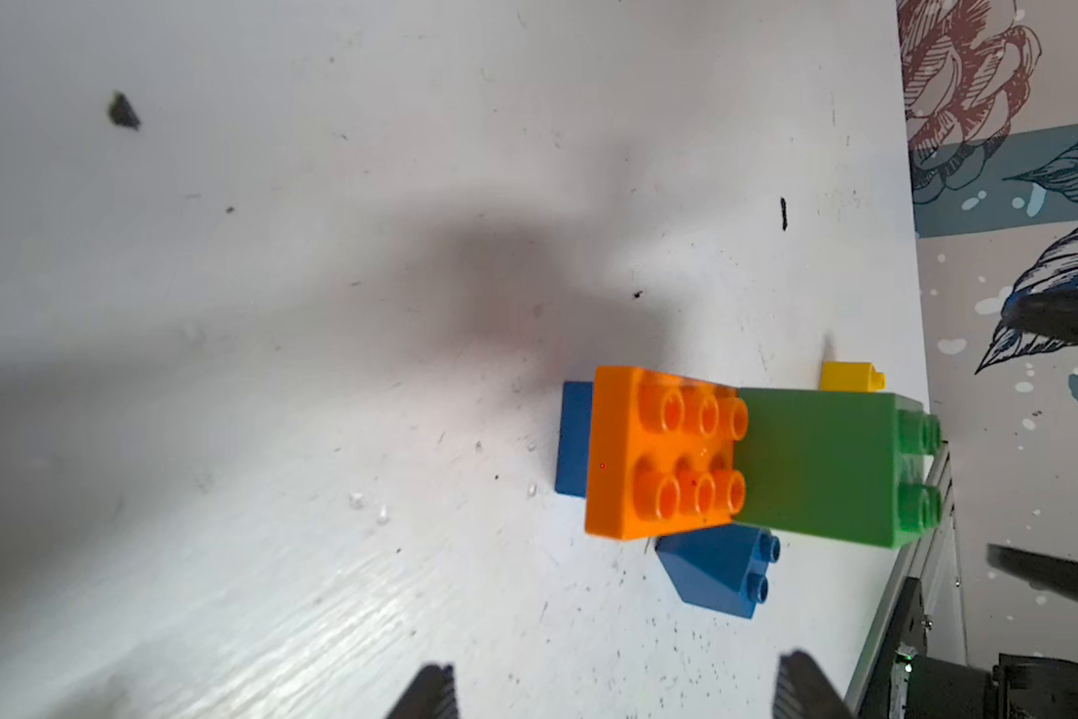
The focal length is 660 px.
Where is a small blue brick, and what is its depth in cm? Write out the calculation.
Pixel: (721, 562)
Edges: (655, 549), (765, 576)
Size in the image = sqrt((765 - 655)**2 + (576 - 549)**2) = 113 px
Physical size ~ 4.0 cm
Depth = focal length * physical size / size in the image = 660 * 4.0 / 113 = 23.4 cm
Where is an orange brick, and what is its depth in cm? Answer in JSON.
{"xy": [668, 425], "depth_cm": 13.3}
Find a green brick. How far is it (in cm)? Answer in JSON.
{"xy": [831, 453], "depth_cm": 15.0}
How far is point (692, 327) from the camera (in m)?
0.27
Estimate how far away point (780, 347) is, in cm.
34.3
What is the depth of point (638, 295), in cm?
23.6
